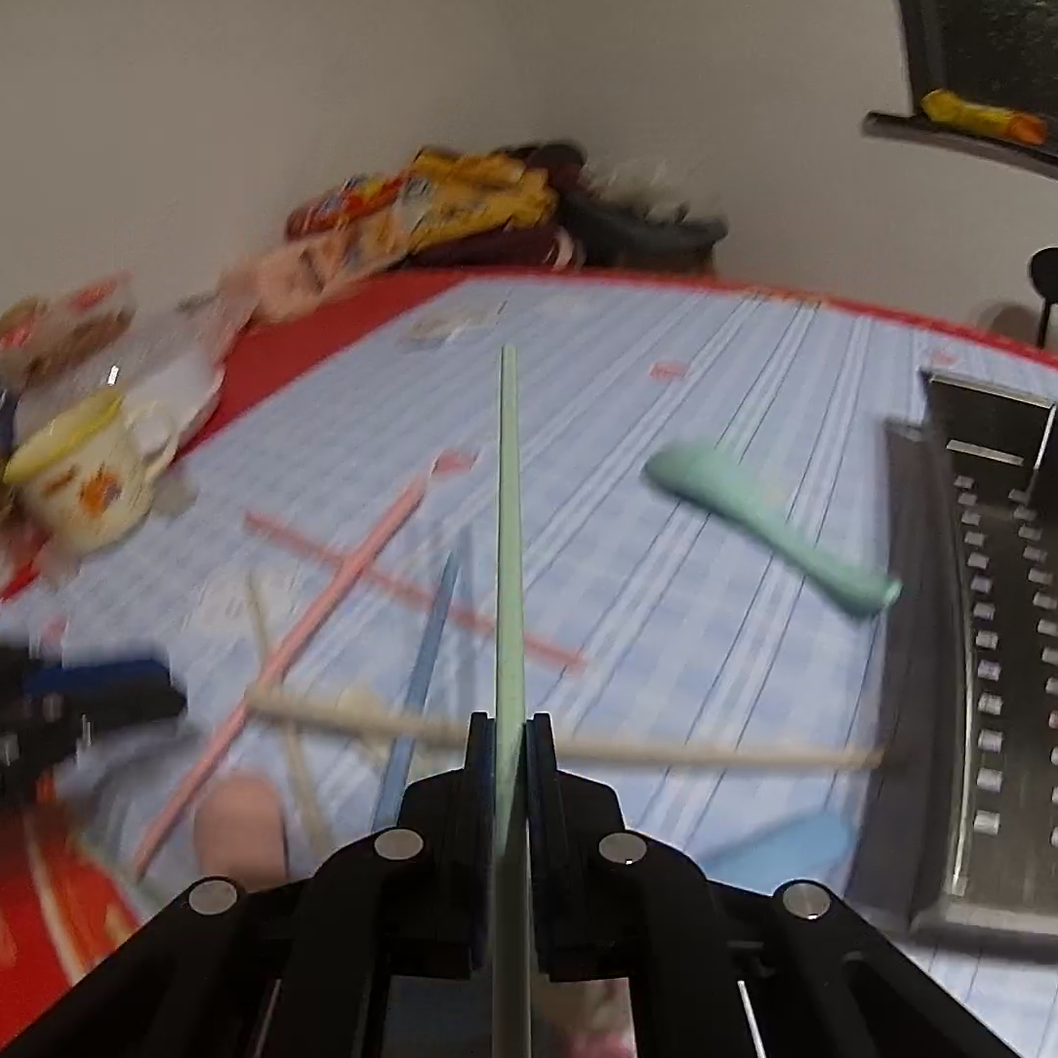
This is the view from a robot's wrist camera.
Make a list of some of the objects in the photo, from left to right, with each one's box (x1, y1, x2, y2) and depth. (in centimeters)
yellow mug: [3, 387, 178, 553], 31.0 cm
clear plastic bag: [14, 298, 247, 443], 40.8 cm
pink chopstick: [132, 476, 427, 875], 23.6 cm
pink chopstick: [246, 510, 585, 671], 31.4 cm
beige chopstick: [246, 574, 336, 857], 18.5 cm
blue chopstick: [373, 551, 460, 831], 19.6 cm
green plastic spoon: [644, 442, 902, 617], 26.4 cm

